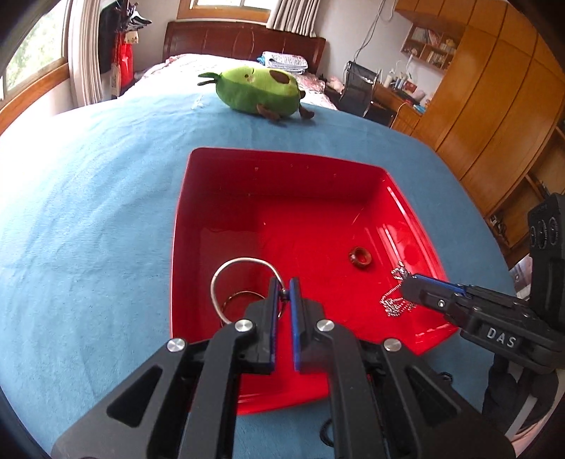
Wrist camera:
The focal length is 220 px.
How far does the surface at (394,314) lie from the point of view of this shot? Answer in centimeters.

Maybe 21.9 centimeters.

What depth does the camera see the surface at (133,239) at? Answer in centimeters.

Looks like 19.4 centimeters.

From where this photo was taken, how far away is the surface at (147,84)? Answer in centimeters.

The camera is 116.4 centimeters from the surface at (147,84).

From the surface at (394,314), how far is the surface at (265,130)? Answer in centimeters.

36.9 centimeters

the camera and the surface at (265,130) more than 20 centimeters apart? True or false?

True.

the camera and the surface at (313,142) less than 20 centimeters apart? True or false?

False.

